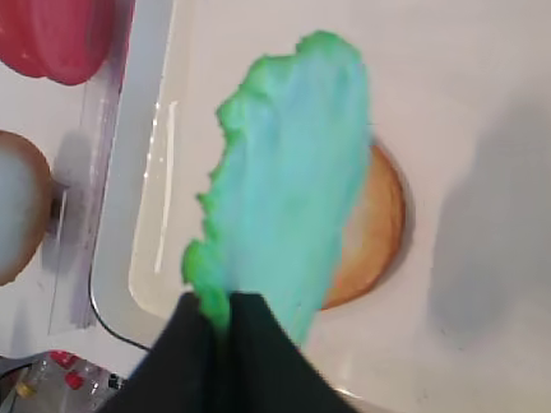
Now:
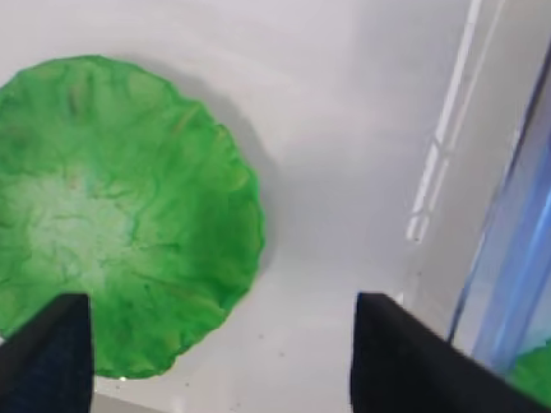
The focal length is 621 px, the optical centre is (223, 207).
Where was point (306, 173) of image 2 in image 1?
[481, 183]
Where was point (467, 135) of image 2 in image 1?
out of view
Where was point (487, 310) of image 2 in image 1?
out of view
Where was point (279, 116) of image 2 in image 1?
[457, 136]
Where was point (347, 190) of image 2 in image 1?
[519, 197]
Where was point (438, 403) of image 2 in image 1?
on the gripper
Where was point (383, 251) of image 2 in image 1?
out of view
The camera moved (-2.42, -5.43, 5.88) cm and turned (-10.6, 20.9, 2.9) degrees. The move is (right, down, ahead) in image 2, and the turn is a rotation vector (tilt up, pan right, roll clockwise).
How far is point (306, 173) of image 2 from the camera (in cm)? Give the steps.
In image 1: (481, 183)
Lens distortion: small
Without the rotation = (481, 183) rotated by (10.6, -20.9, -2.9) degrees = (239, 64)
Parallax in y = 64 - 173 = -109 px
Pixels from centre = 64 - 207 = -143 px
Depth = (focal length * move down - pixels from centre * move ahead) / parallax = (621 * (-5.43) - (-143) * 5.88) / (-109) = (-3372.03 - (-840.84)) / (-109) = -2531.19 / (-109) = 23.2 cm
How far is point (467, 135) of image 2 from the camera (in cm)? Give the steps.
In image 1: out of view, so can't triangulate
Depth ≈ 22.2 cm
